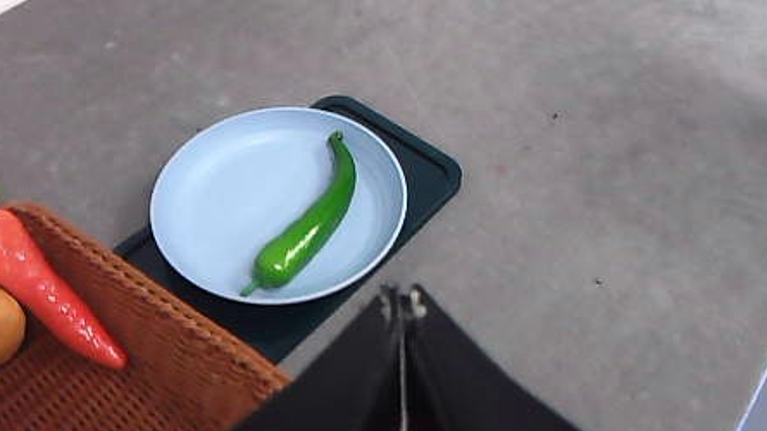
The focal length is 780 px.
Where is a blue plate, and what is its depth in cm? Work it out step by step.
Pixel: (249, 173)
Opposite edges: (150, 206), (405, 206)
Size in the image = 405 - 150 = 255 px
Real size ≈ 20.4 cm
Depth = focal length * real size / size in the image = 780 * 20.4 / 255 = 62.4 cm
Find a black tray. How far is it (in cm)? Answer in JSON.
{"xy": [273, 331], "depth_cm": 56.5}
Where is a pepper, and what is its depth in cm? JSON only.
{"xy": [292, 250], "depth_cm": 59.9}
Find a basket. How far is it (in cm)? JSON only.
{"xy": [50, 406], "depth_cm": 50.9}
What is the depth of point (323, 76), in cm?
76.7
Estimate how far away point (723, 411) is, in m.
0.532
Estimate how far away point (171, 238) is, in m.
0.616
